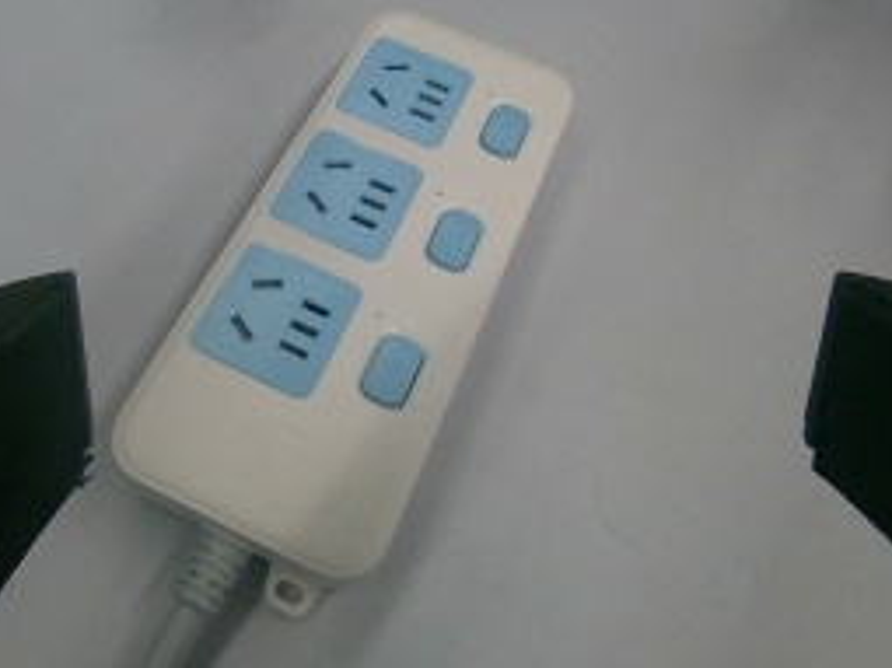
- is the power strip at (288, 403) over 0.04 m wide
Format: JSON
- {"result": true}
